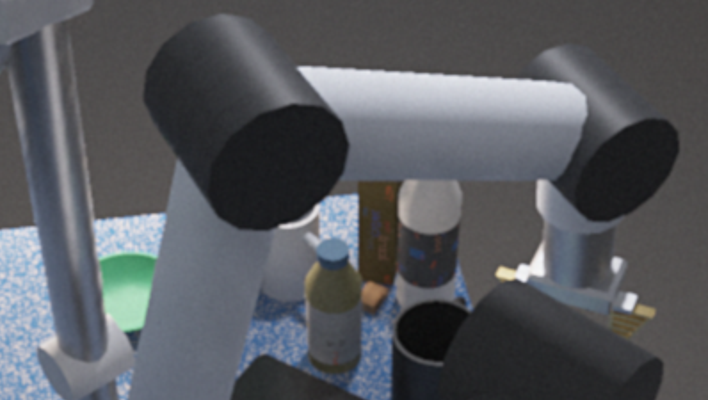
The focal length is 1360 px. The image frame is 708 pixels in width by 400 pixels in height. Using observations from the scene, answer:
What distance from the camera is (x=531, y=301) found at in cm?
46.3

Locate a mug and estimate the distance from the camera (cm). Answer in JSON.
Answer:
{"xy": [417, 377], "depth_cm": 121.6}

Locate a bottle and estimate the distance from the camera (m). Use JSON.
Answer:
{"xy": [333, 310], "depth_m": 1.260}

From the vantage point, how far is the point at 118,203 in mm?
2808

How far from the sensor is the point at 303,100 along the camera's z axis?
0.780 m

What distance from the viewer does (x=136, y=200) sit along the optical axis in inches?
110.88

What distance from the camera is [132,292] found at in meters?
1.400

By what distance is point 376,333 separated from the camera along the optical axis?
136.2cm

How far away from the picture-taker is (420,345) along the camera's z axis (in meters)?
1.295

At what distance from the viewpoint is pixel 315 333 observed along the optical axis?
129.1 cm
